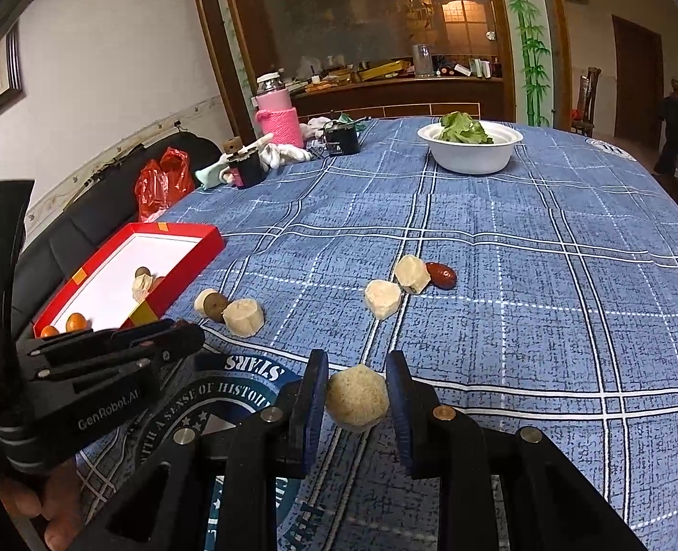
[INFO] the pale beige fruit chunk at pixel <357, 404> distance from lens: 116 mm
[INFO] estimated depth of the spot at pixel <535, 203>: 276 mm
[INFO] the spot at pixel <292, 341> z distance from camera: 203 mm
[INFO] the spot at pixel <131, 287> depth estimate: 311 mm
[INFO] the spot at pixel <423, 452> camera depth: 65 mm
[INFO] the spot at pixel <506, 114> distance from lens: 904 mm
